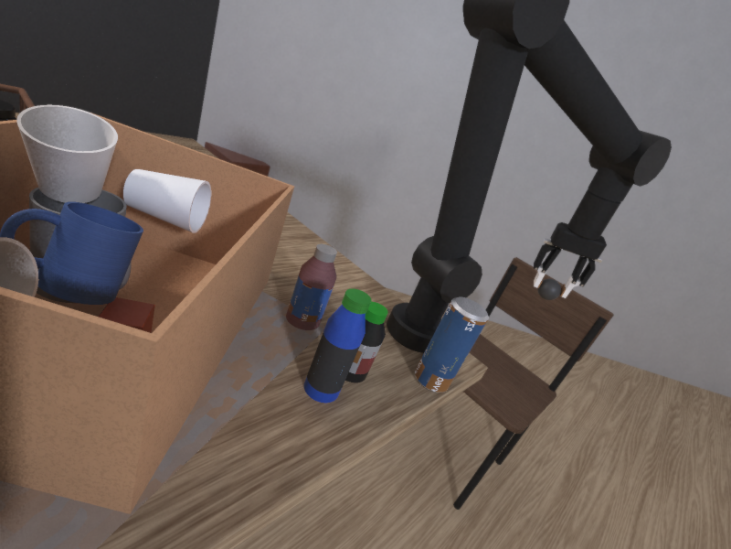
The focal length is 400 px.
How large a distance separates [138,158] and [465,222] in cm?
48.0

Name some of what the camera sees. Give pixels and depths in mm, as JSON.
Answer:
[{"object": "cup", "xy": [64, 165], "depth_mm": 411}, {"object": "bottle", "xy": [338, 348], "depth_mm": 440}, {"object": "ball", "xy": [549, 289], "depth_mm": 778}, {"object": "can", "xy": [450, 344], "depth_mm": 527}]

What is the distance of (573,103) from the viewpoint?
1.718ft

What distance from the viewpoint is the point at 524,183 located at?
2.645 metres

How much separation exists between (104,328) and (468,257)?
471 millimetres

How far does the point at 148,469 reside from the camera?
0.316 meters

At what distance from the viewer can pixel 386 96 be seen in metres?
2.414

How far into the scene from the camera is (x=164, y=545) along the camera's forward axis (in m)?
0.297

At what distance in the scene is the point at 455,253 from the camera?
0.578m

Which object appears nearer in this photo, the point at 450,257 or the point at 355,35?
the point at 450,257

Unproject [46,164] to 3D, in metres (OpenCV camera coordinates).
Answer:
(-0.327, -0.113, 0.409)

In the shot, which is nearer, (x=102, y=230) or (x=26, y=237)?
(x=102, y=230)

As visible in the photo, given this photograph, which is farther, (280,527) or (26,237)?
(280,527)

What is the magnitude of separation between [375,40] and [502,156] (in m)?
1.042

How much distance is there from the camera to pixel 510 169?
2606mm

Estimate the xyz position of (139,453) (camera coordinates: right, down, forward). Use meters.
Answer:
(-0.157, 0.124, 0.277)

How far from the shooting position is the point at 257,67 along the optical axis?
7.695 feet

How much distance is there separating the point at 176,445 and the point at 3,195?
0.359 m
